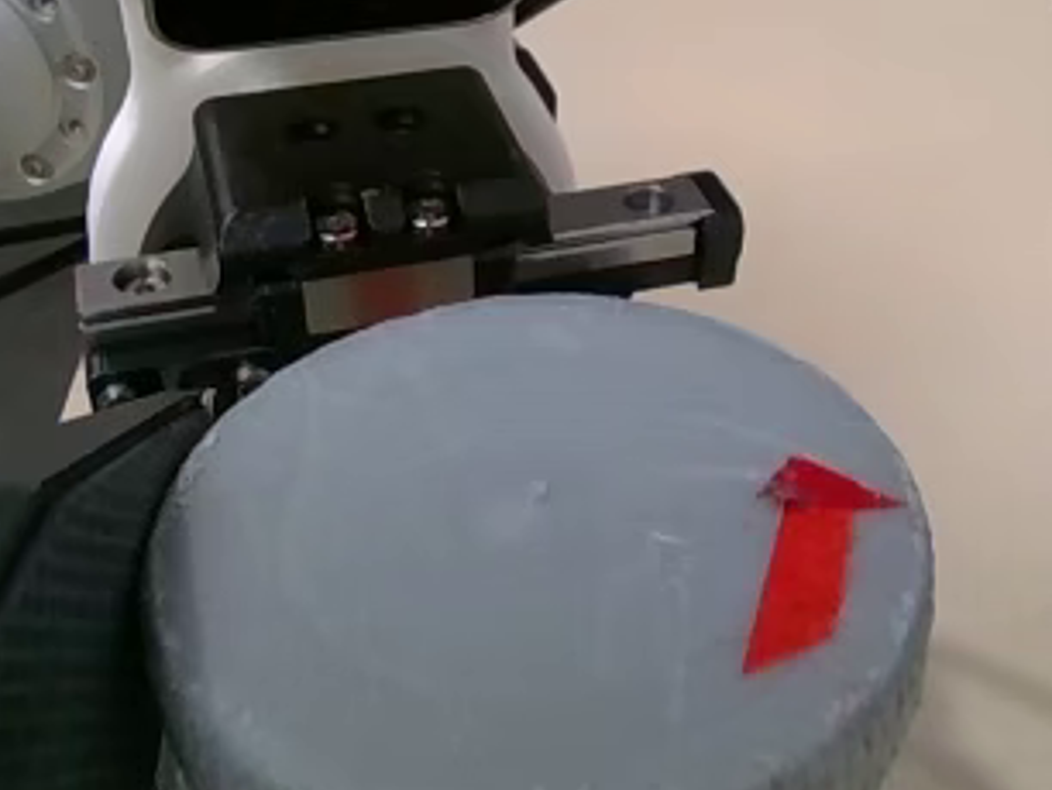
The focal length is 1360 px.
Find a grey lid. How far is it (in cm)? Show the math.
Position in the image: (455, 575)
Endpoints: (161, 679), (928, 557)
Size in the image = sqrt((928 - 161)^2 + (679 - 557)^2) = 777 px
True size ≈ 4.4 cm
Depth = focal length * true size / size in the image = 1360 * 4.4 / 777 = 7.7 cm
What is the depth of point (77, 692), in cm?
7.2
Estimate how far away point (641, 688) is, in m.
0.07
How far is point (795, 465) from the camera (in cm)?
8.2
